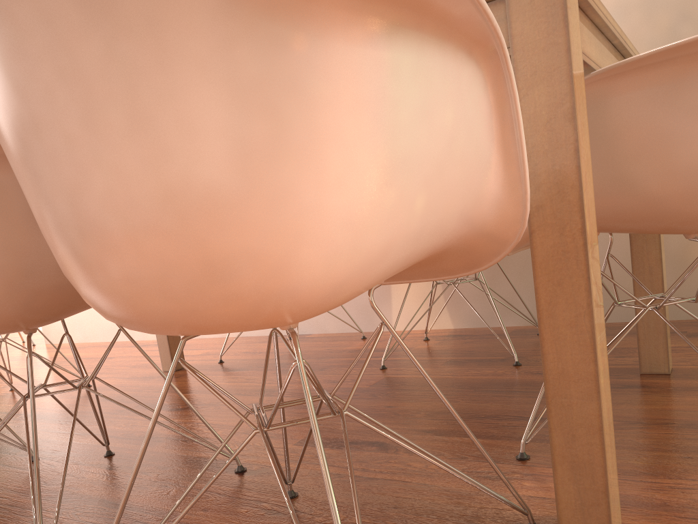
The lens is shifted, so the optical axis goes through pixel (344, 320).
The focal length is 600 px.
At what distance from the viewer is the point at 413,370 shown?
2.11 metres

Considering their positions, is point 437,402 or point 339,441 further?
point 437,402

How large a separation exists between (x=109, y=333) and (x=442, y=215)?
153 inches

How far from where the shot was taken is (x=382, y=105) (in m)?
0.57

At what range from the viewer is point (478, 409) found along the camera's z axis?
62.3 inches

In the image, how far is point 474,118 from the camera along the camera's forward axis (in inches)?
28.0

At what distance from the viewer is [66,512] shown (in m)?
1.30

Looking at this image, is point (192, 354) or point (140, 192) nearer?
point (140, 192)

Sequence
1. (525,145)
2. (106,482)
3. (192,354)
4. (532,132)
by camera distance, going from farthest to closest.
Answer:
1. (192,354)
2. (106,482)
3. (532,132)
4. (525,145)

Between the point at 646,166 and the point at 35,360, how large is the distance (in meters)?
3.75

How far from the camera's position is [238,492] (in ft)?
4.16

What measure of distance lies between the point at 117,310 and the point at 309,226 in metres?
0.25

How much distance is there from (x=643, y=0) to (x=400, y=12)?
2095mm

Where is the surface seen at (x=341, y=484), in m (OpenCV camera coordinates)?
(-0.01, 0.34, 1.24)

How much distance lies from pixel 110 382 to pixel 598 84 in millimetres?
2360

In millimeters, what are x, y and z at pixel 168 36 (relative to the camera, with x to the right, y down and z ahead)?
(-145, -233, 495)

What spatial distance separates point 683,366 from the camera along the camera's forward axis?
1.71 metres

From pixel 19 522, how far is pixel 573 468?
112 centimetres

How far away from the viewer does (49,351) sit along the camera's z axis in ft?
13.7

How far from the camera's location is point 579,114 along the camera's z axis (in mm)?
788

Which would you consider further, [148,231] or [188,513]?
[188,513]

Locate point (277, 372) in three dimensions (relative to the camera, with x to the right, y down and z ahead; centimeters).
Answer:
(-11, 9, 103)

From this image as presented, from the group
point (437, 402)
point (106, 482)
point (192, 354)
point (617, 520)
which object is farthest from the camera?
point (192, 354)
